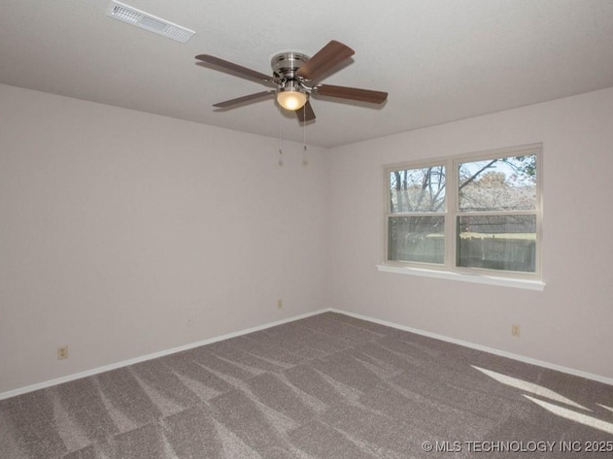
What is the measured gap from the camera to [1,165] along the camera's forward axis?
319 centimetres

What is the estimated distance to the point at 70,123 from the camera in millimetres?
3529

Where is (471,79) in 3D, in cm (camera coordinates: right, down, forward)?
(133, -122, 315)

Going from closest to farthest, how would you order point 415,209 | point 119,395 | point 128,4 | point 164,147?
point 128,4 → point 119,395 → point 164,147 → point 415,209

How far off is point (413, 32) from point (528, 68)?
1135mm

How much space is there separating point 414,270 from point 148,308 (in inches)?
122

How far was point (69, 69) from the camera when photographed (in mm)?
2931

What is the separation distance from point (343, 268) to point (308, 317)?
2.89 ft

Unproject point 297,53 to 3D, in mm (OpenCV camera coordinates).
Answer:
(-59, -1175, 2600)

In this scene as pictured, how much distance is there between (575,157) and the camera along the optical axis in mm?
3570

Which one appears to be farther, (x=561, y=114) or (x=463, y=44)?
(x=561, y=114)

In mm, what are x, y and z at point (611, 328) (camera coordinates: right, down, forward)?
(2660, 865, 3403)

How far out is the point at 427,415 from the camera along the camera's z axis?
2.92 meters

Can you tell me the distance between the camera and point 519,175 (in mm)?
4020

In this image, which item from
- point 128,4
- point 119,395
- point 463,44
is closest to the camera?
point 128,4

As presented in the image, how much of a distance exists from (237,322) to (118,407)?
6.08 ft

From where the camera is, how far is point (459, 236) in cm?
450

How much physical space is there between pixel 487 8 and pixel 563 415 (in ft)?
9.43

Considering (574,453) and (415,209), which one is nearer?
(574,453)

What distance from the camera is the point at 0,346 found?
3209mm

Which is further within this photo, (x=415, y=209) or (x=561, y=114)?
(x=415, y=209)

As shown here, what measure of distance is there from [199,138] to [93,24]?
206 centimetres

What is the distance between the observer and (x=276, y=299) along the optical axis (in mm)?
5198
